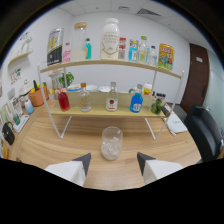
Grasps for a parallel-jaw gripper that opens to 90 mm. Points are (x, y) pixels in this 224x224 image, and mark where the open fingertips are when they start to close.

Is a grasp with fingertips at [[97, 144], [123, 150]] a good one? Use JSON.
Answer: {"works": false, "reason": "slips"}

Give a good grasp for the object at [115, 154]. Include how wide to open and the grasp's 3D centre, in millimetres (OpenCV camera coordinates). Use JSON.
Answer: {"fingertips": [[99, 138], [125, 140]], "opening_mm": 84, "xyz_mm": [1, 85, 268]}

